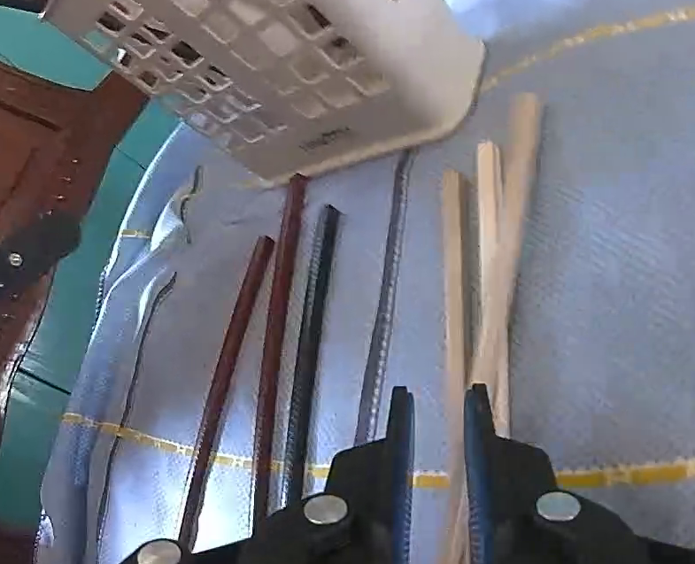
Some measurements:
estimated depth of the point at (x=436, y=333)	0.169 metres
farther from viewpoint the point at (x=671, y=346) vs the point at (x=402, y=274)	The point at (x=402, y=274)
larger camera distance the point at (x=331, y=366) or the point at (x=536, y=324)	The point at (x=331, y=366)
viewer distance to the point at (x=48, y=222)	0.205 metres
camera-to-point at (x=516, y=96) distance	0.192 metres
d(the point at (x=536, y=324), the point at (x=516, y=96))	0.096 metres
